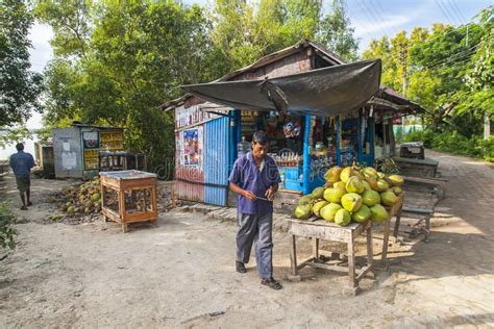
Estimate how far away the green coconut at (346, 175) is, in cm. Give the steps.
Edges: (351, 167), (341, 180)
Real size ≈ 20.8 cm
Apparent size = √((351 - 341)² + (180 - 167)²) = 16 px
Focal length ≈ 350 px
Depth = focal length × real size / apparent size = 350 × 20.8 / 16 = 455.0 cm
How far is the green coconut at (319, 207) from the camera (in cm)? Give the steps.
Edges: (325, 200), (315, 215)
Real size ≈ 21.2 cm
Apparent size = √((325 - 315)² + (215 - 200)²) = 18 px
Depth = focal length × real size / apparent size = 350 × 21.2 / 18 = 412.2 cm
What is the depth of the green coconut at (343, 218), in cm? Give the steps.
Edges: (342, 208), (342, 226)
Real size ≈ 19.6 cm
Apparent size = 226 - 208 = 18 px
Depth = focal length × real size / apparent size = 350 × 19.6 / 18 = 381.1 cm
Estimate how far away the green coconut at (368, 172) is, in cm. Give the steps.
Edges: (360, 171), (377, 172)
Real size ≈ 21.6 cm
Apparent size = √((377 - 360)² + (172 - 171)²) = 17 px
Depth = focal length × real size / apparent size = 350 × 21.6 / 17 = 444.7 cm
